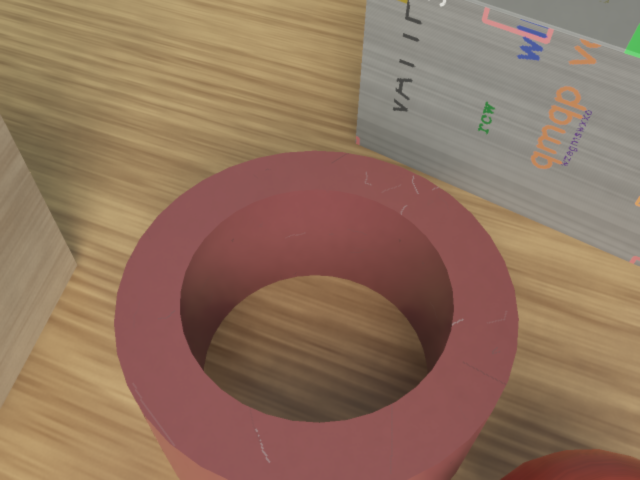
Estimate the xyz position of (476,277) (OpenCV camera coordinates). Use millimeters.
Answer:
(45, 11, 178)

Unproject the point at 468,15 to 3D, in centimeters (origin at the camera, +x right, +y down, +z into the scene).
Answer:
(4.9, -7.4, 20.6)

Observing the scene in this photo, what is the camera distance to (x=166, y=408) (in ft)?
0.50

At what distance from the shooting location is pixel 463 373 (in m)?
0.16

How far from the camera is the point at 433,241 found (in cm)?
18.5

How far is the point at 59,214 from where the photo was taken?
25.2cm

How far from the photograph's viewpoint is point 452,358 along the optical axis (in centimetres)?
16.2

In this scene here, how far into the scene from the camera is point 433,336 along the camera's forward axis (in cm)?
20.1

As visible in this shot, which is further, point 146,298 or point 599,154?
point 599,154

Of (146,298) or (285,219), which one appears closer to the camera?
(146,298)

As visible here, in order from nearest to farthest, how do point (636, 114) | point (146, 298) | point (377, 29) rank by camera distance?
1. point (146, 298)
2. point (636, 114)
3. point (377, 29)

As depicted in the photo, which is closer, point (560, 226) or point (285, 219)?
point (285, 219)

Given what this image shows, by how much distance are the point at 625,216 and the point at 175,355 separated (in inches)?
6.55

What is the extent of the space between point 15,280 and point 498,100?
17.3 centimetres

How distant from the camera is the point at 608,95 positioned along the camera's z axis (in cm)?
19.8

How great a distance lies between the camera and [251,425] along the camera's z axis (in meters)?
0.15

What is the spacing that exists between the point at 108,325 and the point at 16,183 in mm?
60

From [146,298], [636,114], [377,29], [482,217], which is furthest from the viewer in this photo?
[482,217]

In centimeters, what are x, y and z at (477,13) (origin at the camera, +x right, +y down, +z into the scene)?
(5.1, -7.4, 20.3)

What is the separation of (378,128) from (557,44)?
3.37 inches

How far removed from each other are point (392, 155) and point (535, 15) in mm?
89

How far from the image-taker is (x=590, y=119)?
20.7 centimetres

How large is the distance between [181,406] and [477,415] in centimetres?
7.3
